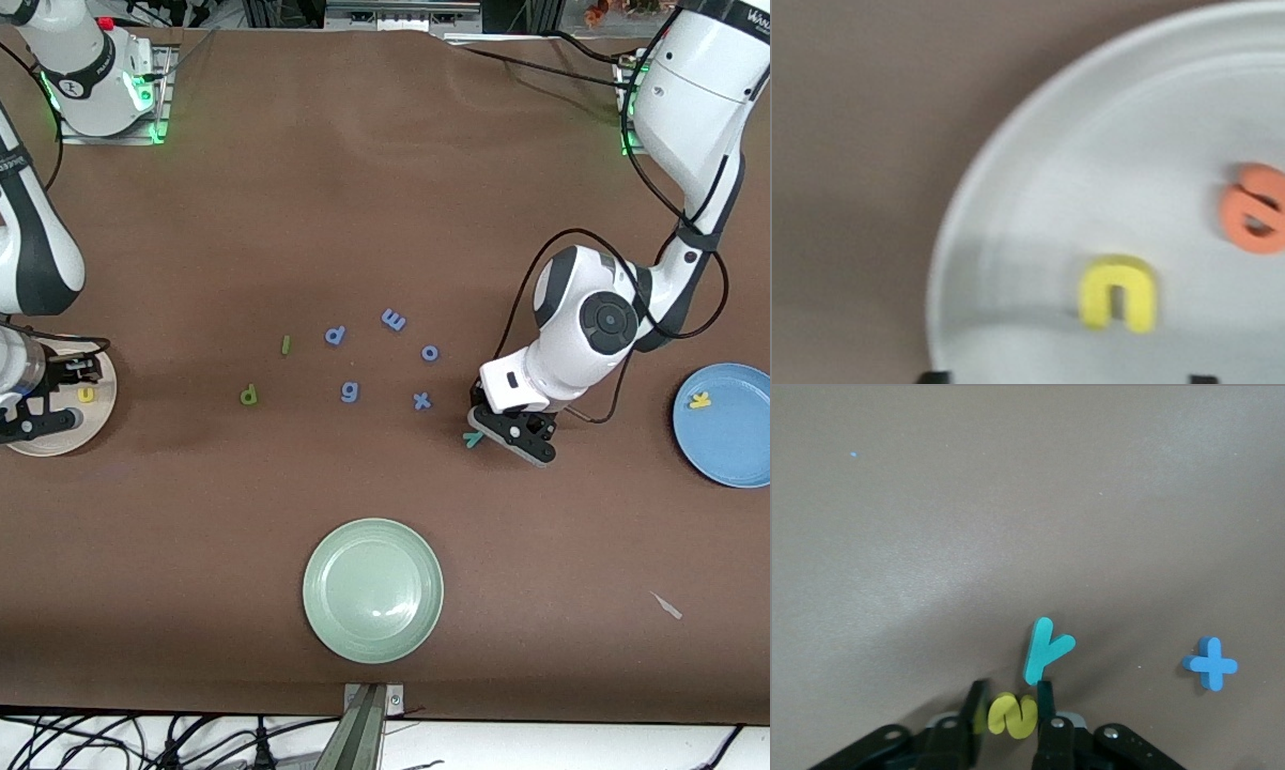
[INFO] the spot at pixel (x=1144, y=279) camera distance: 19.8 cm
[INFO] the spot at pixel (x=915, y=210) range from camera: 21.2 cm
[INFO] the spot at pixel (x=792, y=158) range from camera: 21.2 cm
